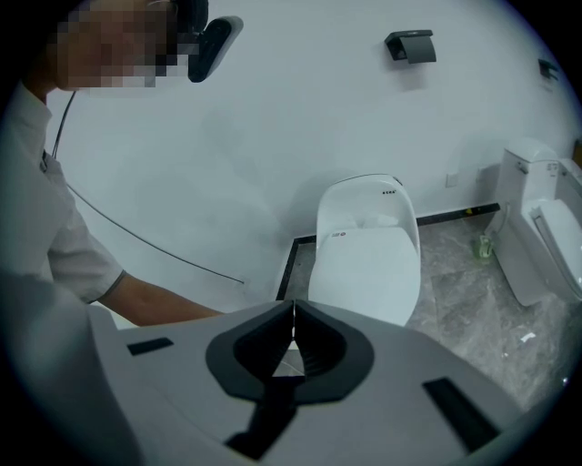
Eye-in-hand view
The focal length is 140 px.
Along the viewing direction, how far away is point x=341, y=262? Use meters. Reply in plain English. The distance between the lens and point x=341, y=262 is 0.501 m.
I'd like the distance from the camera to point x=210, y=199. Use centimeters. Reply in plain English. The estimated depth of point x=210, y=199 from the camera is 67.5 cm.
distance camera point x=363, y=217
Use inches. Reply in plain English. Along the camera's viewing axis, point x=363, y=217 is 21.8 in out.
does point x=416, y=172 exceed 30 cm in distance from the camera yes
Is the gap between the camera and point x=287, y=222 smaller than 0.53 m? no
